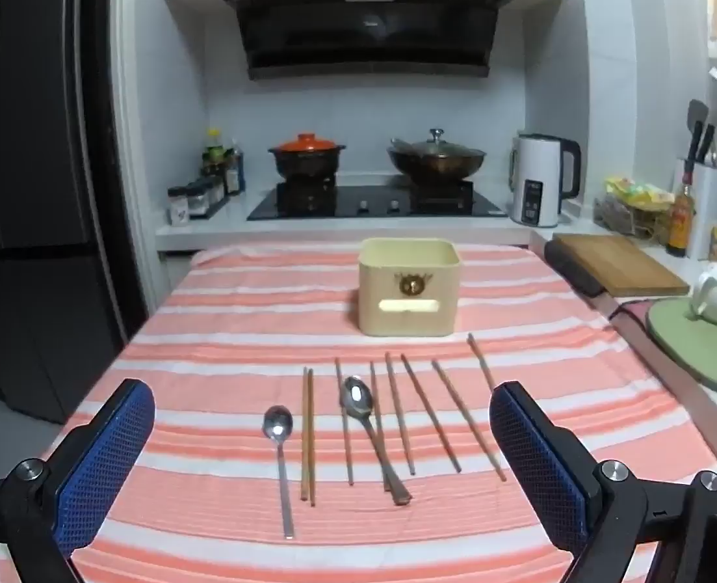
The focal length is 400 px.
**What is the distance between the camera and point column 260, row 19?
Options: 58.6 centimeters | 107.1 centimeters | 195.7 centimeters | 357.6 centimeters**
107.1 centimeters

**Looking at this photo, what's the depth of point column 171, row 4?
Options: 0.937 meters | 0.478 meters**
0.937 meters

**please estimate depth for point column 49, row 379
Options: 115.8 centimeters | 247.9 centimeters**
115.8 centimeters

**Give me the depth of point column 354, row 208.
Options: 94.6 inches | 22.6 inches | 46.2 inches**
46.2 inches

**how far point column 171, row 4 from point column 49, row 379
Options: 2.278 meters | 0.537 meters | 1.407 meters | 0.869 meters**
1.407 meters

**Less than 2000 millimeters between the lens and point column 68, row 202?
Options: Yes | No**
Yes

